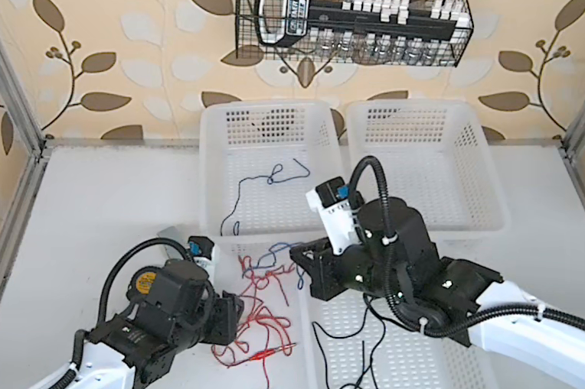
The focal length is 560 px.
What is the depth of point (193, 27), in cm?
102.7
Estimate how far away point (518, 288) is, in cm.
56.7
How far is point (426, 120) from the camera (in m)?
1.173
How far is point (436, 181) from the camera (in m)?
1.161
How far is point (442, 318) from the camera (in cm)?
58.0
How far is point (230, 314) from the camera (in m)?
0.757
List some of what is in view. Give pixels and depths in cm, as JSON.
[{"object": "black socket holder tool", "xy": [285, 11], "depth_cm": 85.1}]
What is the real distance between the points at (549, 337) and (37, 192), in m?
0.982
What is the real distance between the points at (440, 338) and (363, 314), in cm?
38.3
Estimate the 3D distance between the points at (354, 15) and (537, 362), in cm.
54.8
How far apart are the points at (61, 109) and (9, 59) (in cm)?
14.5
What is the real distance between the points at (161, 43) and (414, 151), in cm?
56.7
